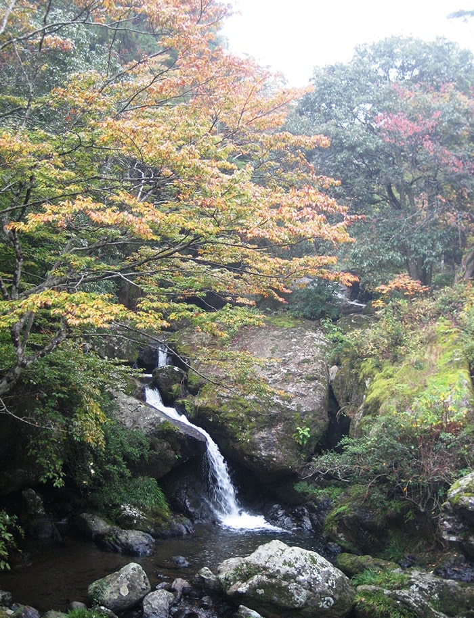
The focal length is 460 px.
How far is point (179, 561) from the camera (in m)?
8.672
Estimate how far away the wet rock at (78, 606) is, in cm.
662.5
